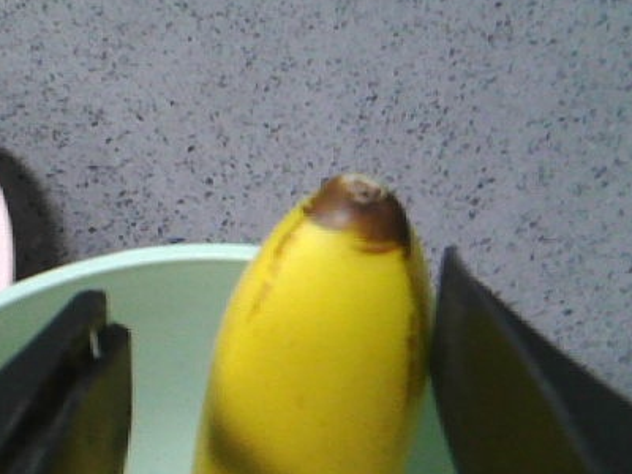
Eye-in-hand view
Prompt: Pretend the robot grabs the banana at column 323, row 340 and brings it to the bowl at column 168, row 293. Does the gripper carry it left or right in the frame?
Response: Left

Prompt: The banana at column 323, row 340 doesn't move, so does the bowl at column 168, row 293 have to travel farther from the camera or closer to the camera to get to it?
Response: Closer

